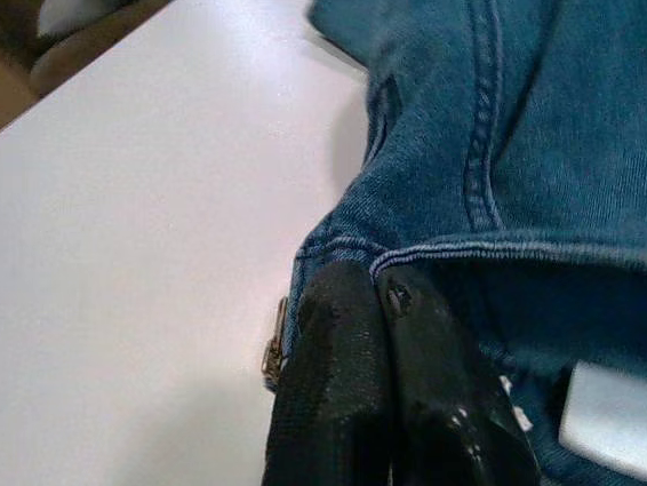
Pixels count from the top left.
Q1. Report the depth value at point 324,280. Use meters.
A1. 0.081 m from the camera.

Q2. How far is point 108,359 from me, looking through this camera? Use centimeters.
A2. 21.9 cm from the camera.

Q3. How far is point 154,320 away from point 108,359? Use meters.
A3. I get 0.029 m.

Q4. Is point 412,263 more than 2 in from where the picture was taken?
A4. Yes

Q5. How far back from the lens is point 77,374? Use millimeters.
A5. Close to 223 mm.

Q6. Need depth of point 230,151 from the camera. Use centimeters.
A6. Somewhere near 26.8 cm.

